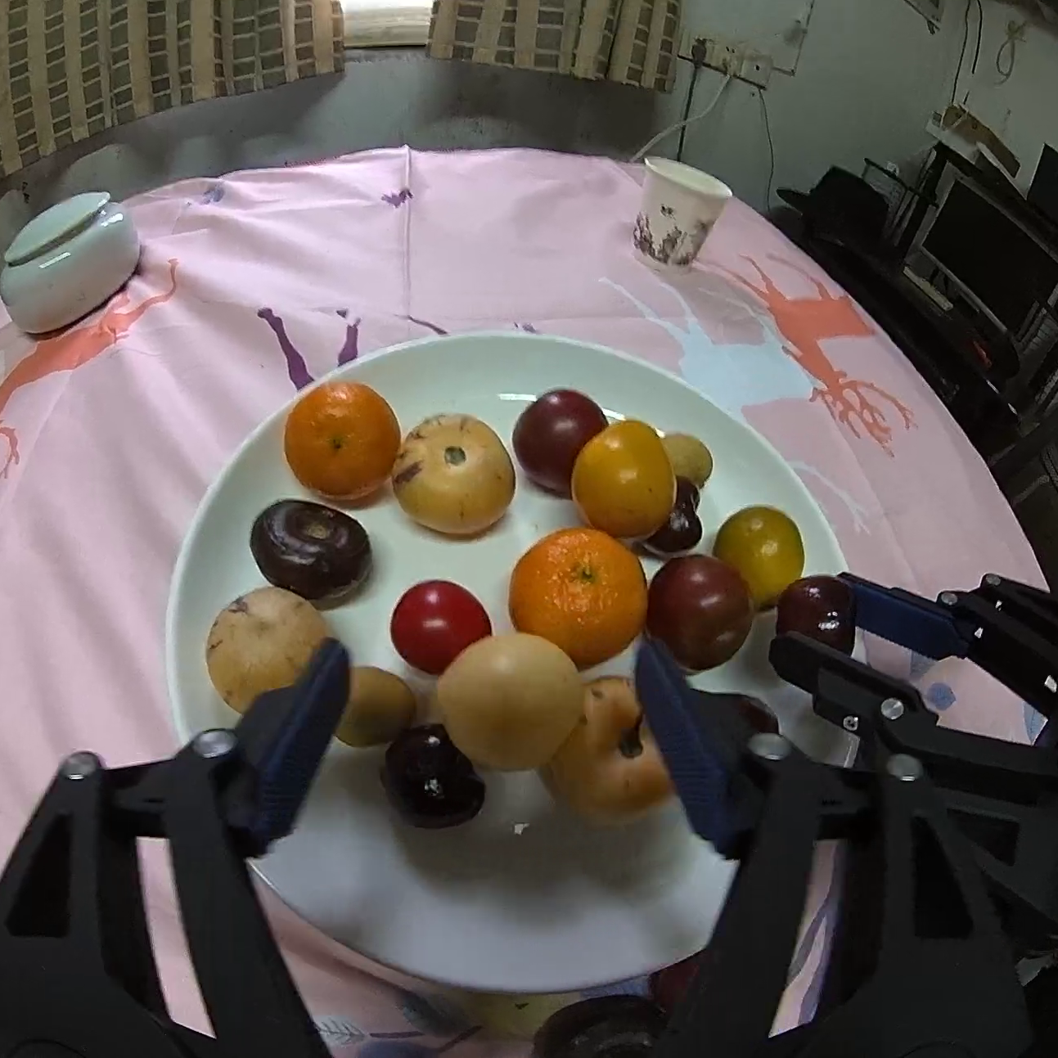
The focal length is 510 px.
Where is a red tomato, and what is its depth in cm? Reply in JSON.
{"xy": [438, 620], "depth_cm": 15.1}
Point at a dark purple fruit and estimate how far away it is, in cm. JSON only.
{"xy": [433, 786], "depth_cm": 12.6}
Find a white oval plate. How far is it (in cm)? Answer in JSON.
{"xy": [524, 897], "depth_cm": 12.3}
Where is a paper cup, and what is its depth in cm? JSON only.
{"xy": [683, 199], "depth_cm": 29.7}
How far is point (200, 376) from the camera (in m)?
0.246
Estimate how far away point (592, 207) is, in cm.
40.9
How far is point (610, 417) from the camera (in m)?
0.230
